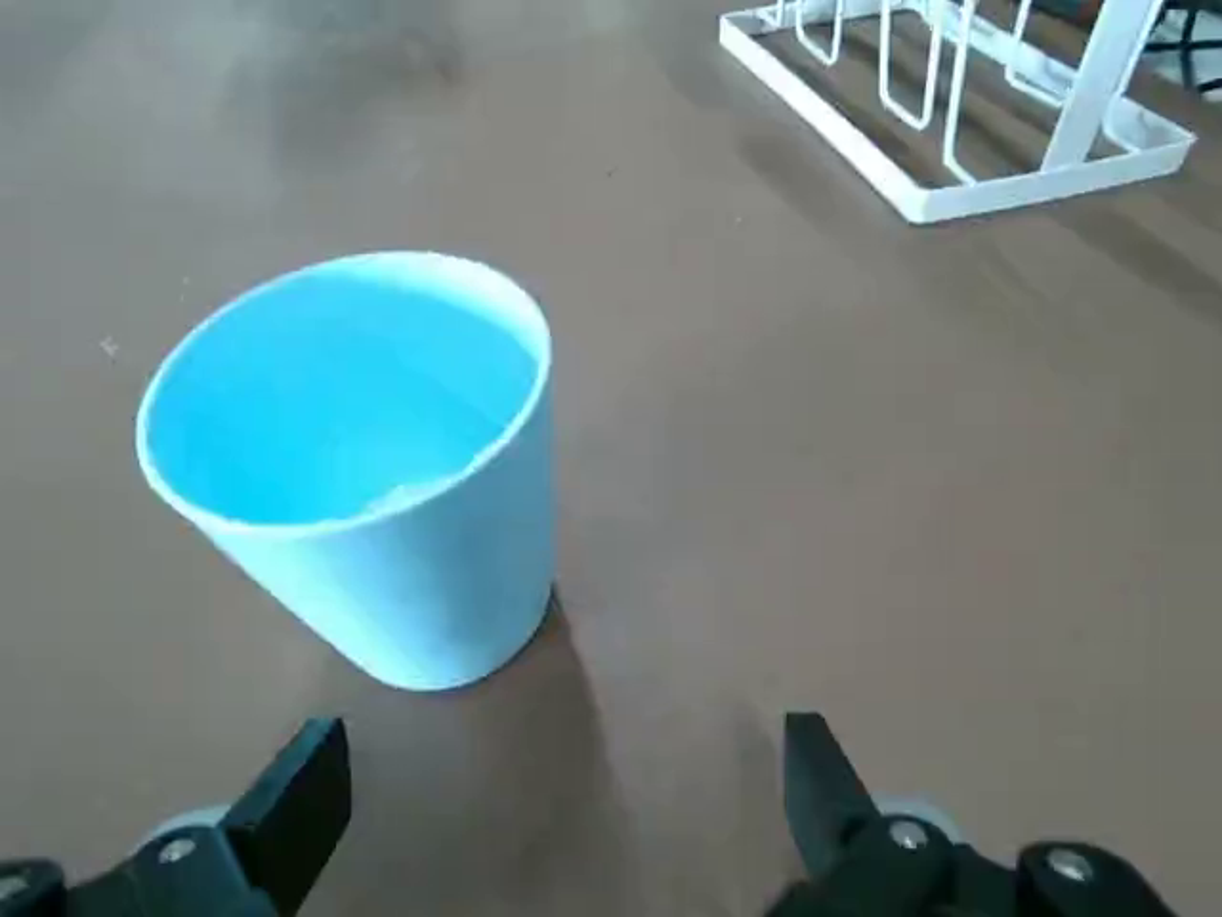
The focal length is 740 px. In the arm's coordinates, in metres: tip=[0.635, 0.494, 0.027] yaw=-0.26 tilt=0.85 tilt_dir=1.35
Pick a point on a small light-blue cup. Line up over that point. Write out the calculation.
Small light-blue cup: pixel (365, 478)
Spot straight below the gripper: (582, 758)
Offset right in the picture ≈ -0.057 m
Offset up in the picture ≈ 0.065 m
Picture right, in the arm's axes = (cos(yaw), sin(yaw)) = (cos(-0.26), sin(-0.26)) = (0.966, -0.257)
Picture up, in the arm's axes = (-sin(yaw), cos(yaw)) = (0.257, 0.966)
Move = offset right × picture right + offset up × picture up = -0.057 × (0.966, -0.257) + 0.065 × (0.257, 0.966) = (-0.038, 0.077) m
New position = tip + move = (0.635, 0.494) + (-0.038, 0.077) = (0.597, 0.571) m
Length of the move = √((-0.038)² + 0.077²) = 0.086 m
Lined up before the move (within 0.02 m)? 0.086 ≥ 0.02, so no
